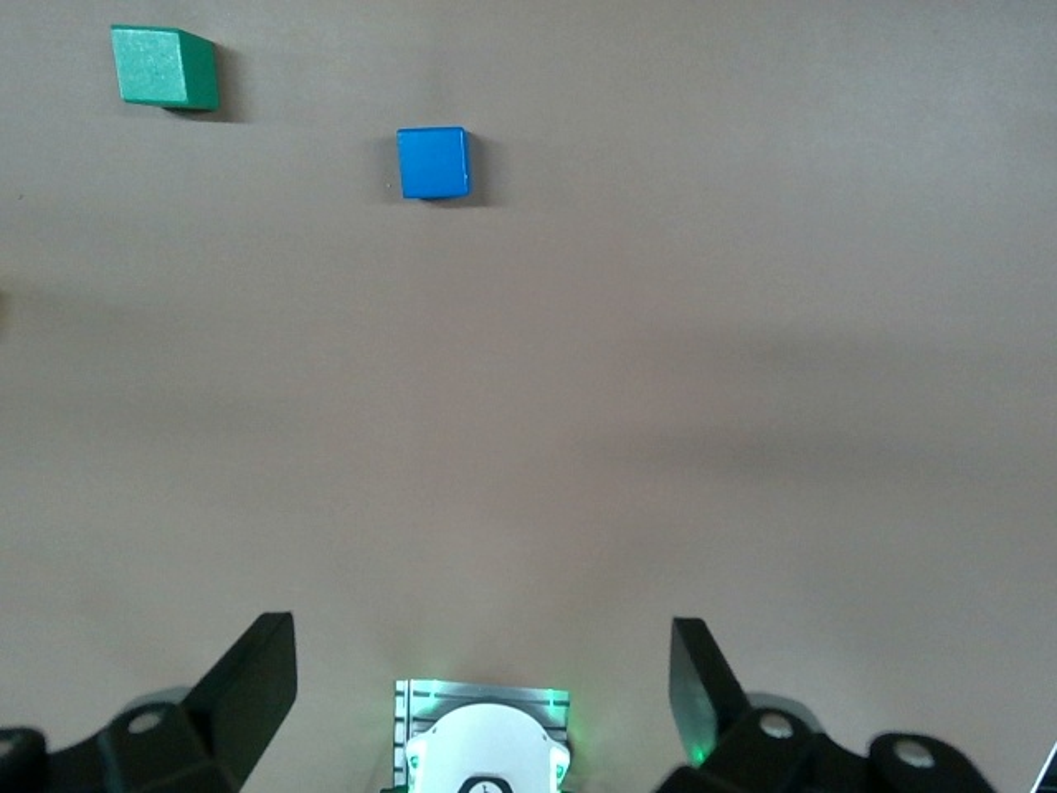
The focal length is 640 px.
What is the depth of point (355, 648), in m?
0.69
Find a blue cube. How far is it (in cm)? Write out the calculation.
Pixel: (435, 152)
Edge pixels: (432, 128), (437, 199)
Apparent span = √((437 − 432)² + (199 − 128)²) = 71 px
Actual span ≈ 5.0 cm
Depth = focal length × actual span / apparent span = 640 × 5.0 / 71 = 45.1 cm
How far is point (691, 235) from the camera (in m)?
0.54
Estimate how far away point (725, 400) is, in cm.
59.5
